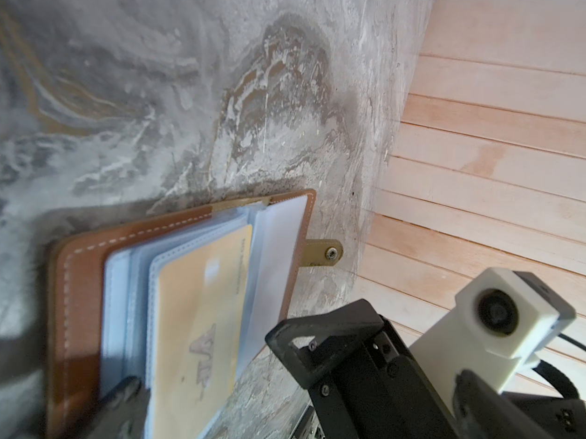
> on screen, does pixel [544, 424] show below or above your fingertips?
below
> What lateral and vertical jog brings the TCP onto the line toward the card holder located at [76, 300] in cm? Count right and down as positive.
(-5.4, -3.4)
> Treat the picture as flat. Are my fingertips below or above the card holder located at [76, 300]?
below
